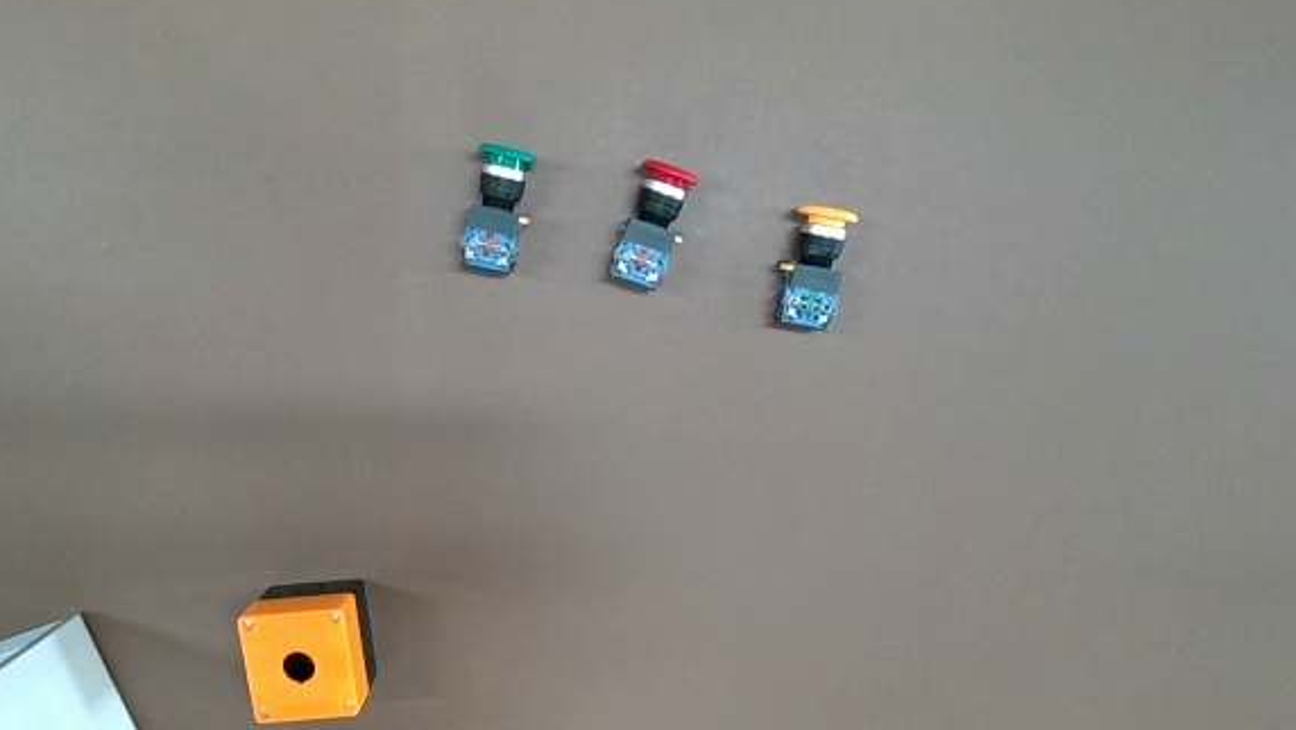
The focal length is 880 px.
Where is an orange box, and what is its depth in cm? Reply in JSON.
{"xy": [309, 658], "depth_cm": 59.1}
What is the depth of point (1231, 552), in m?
0.632
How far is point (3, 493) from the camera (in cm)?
61.7
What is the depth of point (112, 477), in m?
0.616
